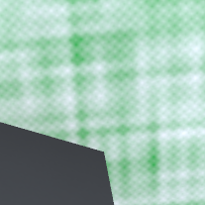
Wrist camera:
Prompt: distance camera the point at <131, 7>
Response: 123 mm.

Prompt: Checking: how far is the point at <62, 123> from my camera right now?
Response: 135 mm.

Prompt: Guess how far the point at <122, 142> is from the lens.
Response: 139 mm.

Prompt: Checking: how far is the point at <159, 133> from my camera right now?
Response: 139 mm.

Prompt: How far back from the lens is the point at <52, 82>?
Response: 130 mm.

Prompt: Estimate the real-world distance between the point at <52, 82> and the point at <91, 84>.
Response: 9 mm.

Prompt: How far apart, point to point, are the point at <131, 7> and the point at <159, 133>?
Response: 33 mm.

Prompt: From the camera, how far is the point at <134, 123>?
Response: 137 mm.

